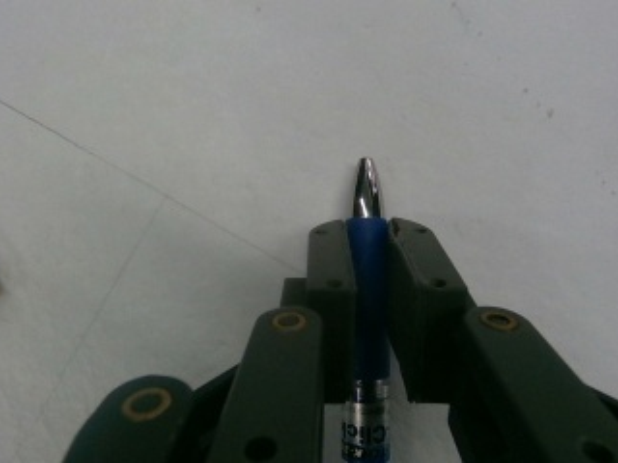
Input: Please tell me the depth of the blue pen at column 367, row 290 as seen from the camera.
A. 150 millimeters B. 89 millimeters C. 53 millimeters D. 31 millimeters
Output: B.
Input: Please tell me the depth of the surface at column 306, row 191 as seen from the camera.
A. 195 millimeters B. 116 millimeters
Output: B.
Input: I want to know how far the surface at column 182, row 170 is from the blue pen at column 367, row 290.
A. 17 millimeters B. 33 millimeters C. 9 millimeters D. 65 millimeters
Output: D.
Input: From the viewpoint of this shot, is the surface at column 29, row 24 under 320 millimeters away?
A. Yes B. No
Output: A.
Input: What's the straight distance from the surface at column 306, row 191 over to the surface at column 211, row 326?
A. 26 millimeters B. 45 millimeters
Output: B.
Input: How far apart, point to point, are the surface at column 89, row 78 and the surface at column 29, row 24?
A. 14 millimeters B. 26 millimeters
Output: B.
